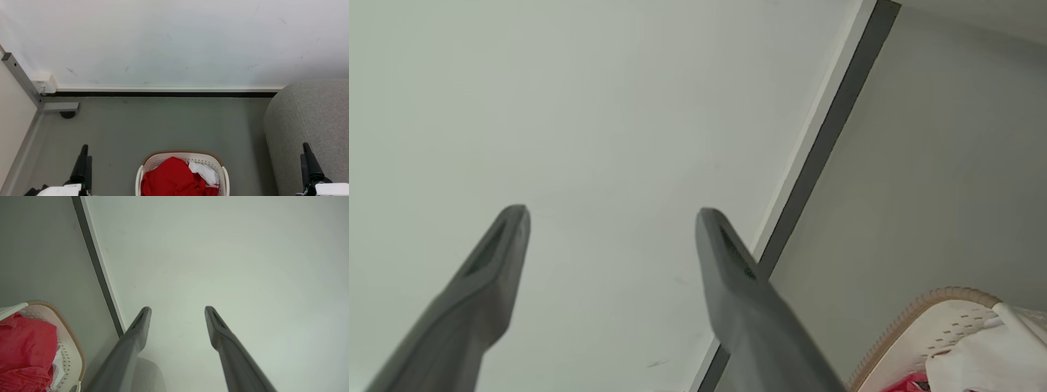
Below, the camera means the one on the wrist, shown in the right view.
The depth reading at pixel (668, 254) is 848mm.
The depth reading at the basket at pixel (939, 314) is 442mm.
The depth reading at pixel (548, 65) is 595mm.
